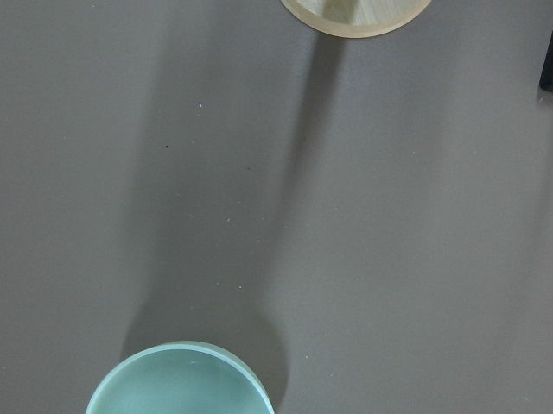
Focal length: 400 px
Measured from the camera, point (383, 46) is 32.3 cm away.
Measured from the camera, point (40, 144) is 32.9 cm away.
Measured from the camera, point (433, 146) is 32.0 cm away.
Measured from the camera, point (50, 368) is 32.7 cm away.
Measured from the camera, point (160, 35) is 32.8 cm away.
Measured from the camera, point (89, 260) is 32.7 cm away.
